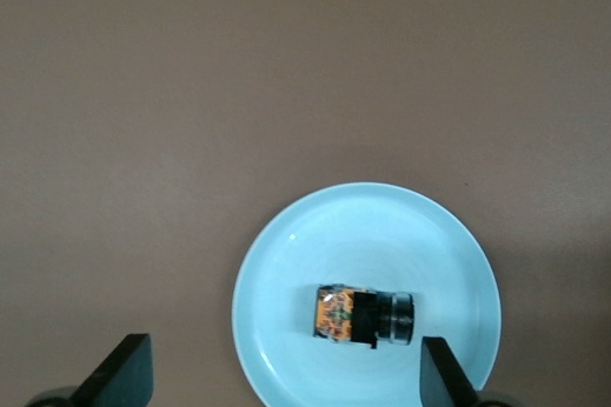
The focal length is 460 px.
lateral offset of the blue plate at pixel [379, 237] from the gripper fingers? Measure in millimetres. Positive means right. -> +58
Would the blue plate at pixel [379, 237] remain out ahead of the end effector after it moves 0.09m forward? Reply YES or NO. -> YES
